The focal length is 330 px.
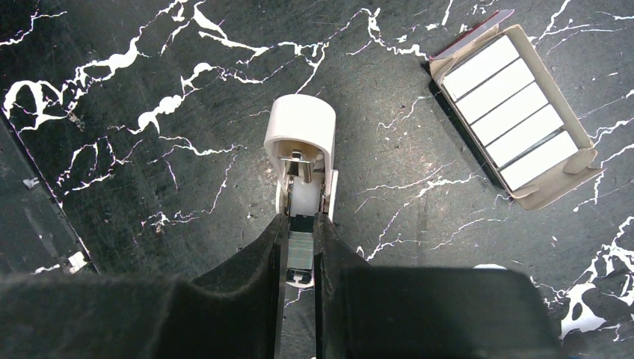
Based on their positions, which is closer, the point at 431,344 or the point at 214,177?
the point at 431,344

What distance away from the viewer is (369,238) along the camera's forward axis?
175mm

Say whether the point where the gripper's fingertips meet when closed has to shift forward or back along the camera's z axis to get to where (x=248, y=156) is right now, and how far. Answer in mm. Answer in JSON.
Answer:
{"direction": "forward", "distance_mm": 24}

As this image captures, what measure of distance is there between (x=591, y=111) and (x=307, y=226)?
147mm

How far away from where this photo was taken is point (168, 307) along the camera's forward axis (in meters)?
0.03

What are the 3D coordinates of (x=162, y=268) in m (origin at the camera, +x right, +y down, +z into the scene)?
(-0.091, 0.050, 0.189)

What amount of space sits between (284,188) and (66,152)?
0.14 metres

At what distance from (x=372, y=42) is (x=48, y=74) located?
0.578ft

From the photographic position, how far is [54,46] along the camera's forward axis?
0.17m

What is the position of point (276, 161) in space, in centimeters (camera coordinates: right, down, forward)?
(-1.4, -0.7, 11.2)

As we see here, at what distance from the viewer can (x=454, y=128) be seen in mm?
162

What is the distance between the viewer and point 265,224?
17.9 centimetres

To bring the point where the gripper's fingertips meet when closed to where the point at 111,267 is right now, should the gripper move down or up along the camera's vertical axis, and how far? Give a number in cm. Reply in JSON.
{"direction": "down", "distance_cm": 3.3}

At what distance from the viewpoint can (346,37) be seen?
159 millimetres

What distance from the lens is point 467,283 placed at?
3.3 centimetres

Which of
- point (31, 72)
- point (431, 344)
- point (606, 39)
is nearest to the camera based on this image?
point (431, 344)

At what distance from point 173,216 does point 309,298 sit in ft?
0.29

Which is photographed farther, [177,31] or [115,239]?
[115,239]

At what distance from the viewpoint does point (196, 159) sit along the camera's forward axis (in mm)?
176

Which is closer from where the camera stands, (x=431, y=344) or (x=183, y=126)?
(x=431, y=344)

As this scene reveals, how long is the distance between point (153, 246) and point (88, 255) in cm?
4.4

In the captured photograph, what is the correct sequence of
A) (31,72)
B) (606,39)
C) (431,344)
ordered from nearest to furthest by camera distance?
(431,344) < (606,39) < (31,72)

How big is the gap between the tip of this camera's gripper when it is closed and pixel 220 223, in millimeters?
57

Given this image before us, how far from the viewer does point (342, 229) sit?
17.5cm

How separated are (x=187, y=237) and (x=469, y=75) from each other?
0.557 ft

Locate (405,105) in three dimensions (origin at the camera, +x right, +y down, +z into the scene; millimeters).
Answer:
(44, -39, 162)

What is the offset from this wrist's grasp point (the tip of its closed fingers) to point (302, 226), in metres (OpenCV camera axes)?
(0.001, 0.003, 0.005)
